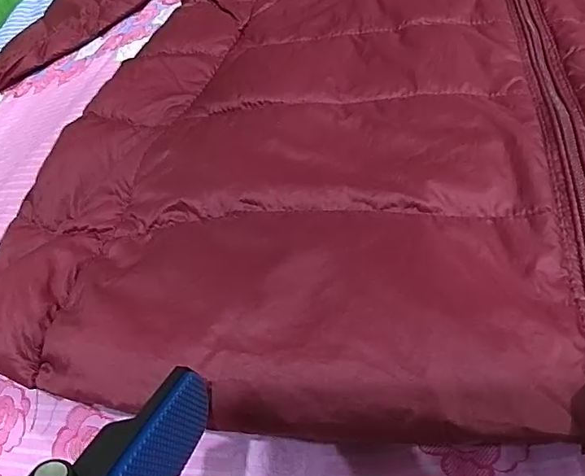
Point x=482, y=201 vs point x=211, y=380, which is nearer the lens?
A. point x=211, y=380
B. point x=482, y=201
A

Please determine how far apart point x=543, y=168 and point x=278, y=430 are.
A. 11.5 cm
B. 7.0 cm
A

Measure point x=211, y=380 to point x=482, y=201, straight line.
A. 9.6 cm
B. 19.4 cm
A

